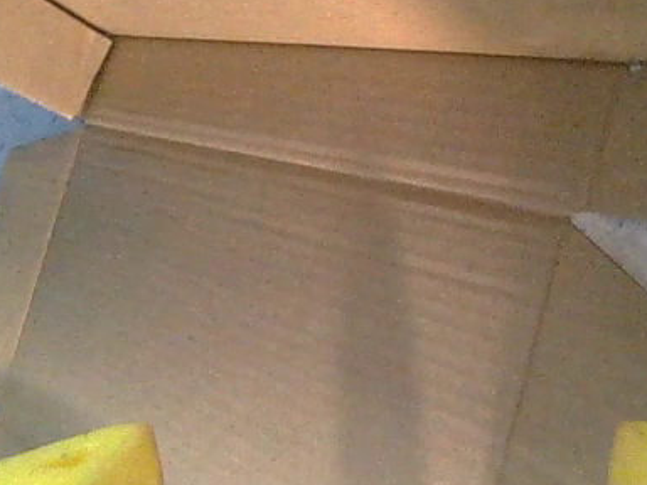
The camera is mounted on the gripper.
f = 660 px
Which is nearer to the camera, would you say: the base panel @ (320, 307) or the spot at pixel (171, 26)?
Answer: the base panel @ (320, 307)
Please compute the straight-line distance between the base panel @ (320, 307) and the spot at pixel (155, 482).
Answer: 151 mm
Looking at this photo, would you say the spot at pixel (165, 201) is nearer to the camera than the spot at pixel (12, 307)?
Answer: yes
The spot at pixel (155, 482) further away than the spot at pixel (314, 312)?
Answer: no
